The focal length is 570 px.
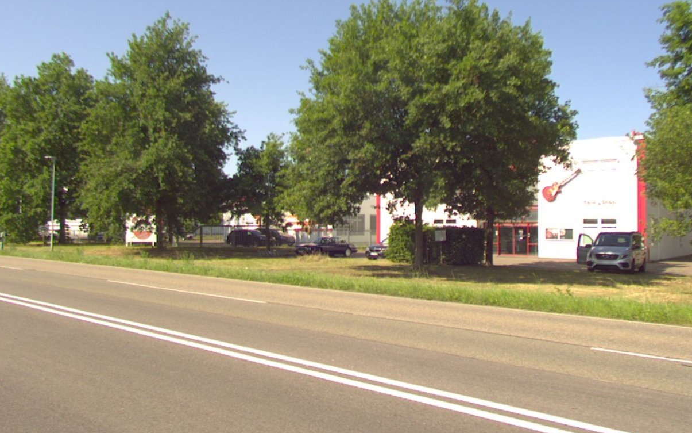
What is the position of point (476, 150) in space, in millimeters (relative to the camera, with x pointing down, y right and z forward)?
(-2343, 4795, 21120)

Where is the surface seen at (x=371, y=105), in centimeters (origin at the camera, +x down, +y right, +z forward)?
(-360, 84, 1911)

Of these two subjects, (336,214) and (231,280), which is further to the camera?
(336,214)

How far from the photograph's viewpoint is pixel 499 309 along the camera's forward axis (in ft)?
36.2

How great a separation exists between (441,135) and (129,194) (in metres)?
22.4

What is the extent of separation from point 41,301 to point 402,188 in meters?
15.6

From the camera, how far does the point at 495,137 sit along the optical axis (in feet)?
70.2

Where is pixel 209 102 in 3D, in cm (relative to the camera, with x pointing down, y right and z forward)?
(-697, -858, 3588)

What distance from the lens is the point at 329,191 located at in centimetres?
1997

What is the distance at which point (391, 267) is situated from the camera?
27.9 meters

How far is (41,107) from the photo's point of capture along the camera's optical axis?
138 feet

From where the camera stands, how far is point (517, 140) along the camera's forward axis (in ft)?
73.2

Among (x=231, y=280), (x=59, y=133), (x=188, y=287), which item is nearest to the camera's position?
(x=188, y=287)

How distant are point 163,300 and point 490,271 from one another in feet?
60.1

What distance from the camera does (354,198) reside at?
66.6 feet

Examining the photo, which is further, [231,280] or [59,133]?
[59,133]

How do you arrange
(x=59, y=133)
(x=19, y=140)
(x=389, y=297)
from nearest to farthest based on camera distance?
(x=389, y=297), (x=59, y=133), (x=19, y=140)

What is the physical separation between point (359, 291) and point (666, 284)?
1334 centimetres

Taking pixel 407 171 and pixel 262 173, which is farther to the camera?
pixel 262 173

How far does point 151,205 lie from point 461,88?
28.1 meters

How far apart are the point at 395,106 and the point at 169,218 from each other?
80.0 ft

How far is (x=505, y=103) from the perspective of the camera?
767 inches

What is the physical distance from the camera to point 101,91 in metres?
32.8
